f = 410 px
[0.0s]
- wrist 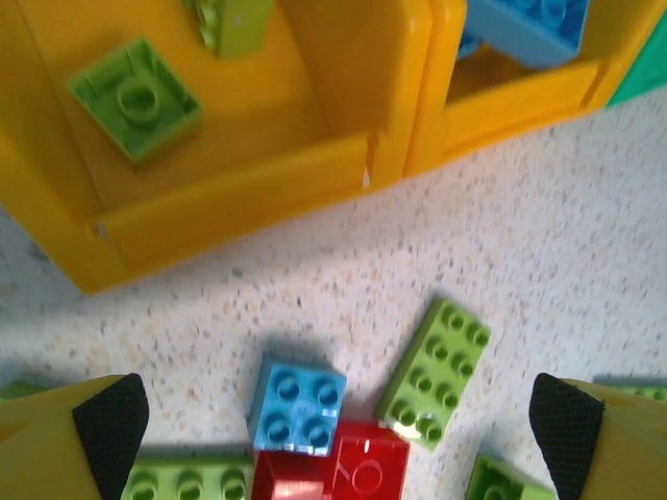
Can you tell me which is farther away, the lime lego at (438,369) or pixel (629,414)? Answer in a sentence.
The lime lego at (438,369), it's more distant.
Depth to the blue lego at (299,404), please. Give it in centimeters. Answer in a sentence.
I'd estimate 15.7 centimeters.
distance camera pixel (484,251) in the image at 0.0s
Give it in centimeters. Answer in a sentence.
It's 21.0 centimeters away.
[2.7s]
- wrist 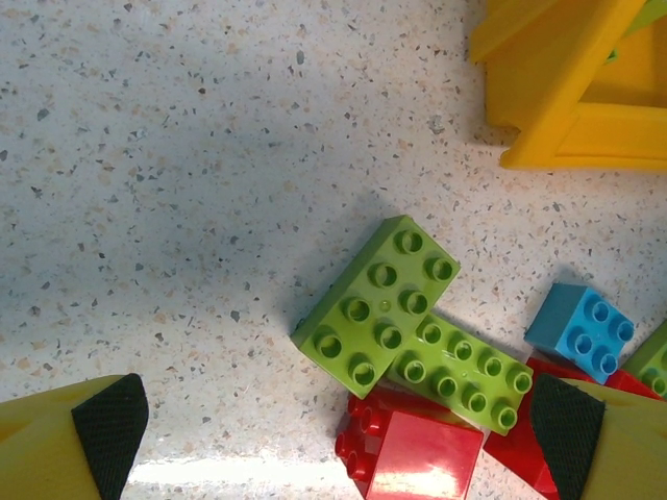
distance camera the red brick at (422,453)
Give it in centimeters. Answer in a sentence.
The depth is 13.8 centimeters.
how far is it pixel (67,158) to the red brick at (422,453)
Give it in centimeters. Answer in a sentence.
That's roughly 16.0 centimeters.
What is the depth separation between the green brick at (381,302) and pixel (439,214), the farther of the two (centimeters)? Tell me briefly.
Roughly 2.8 centimeters farther from the camera.
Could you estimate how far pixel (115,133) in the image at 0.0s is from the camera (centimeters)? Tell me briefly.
Depth: 13.8 centimeters.
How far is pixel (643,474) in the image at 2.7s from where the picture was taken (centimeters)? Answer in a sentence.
Its depth is about 6.1 centimeters.
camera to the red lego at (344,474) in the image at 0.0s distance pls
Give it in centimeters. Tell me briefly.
15.8 centimeters.
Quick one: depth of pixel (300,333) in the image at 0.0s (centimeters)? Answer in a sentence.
Pixel (300,333) in the image at 0.0s sits about 17.8 centimeters away.
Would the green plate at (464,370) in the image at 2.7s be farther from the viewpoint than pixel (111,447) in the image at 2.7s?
yes
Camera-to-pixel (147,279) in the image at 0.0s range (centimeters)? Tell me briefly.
Estimated at 16.0 centimeters.
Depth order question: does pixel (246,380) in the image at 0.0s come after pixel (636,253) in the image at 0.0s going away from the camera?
no
